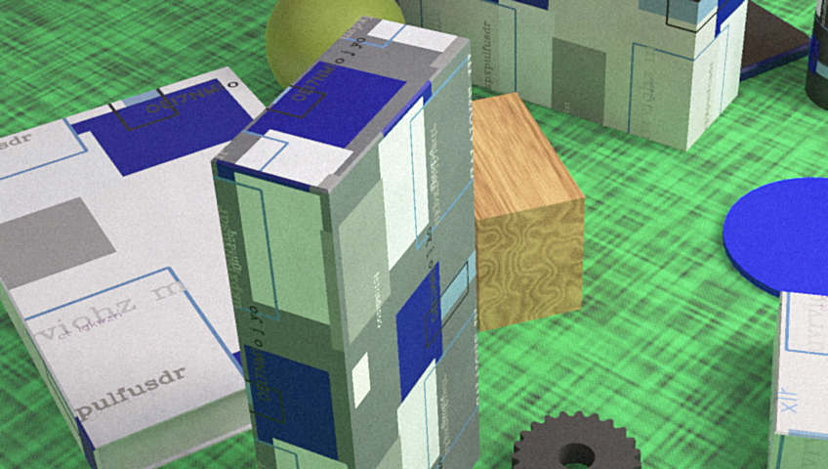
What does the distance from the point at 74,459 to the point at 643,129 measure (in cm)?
32.3

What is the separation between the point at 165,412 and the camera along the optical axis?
1.863 feet

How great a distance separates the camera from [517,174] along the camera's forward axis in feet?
2.026

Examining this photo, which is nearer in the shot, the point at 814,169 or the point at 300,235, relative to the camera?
the point at 300,235

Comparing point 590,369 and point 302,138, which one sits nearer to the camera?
point 302,138

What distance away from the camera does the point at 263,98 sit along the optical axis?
2.575ft

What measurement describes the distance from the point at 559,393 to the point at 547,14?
21.8cm

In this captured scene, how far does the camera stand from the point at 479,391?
60.2 cm

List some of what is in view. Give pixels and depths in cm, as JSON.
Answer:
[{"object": "block", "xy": [522, 219], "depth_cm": 60.1}]

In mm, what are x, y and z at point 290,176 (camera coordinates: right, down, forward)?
(-34, -16, 404)

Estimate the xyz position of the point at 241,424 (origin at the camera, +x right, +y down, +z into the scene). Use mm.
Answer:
(-69, 76, 590)

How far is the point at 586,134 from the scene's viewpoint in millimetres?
745

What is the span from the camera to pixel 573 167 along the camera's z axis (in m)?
0.723

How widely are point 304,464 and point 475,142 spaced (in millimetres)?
207

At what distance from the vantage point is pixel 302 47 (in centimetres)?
72.9

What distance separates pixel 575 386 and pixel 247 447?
0.134 metres

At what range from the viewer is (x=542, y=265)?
24.34 inches

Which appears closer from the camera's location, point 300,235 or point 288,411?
point 300,235
